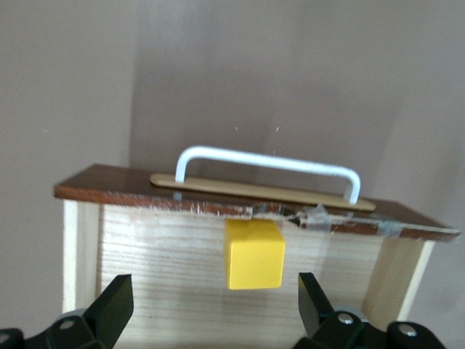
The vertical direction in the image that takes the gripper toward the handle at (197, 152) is up.
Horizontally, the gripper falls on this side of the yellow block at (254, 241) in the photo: left
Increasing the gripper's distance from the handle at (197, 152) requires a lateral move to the right.
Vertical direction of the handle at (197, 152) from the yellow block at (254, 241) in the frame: up
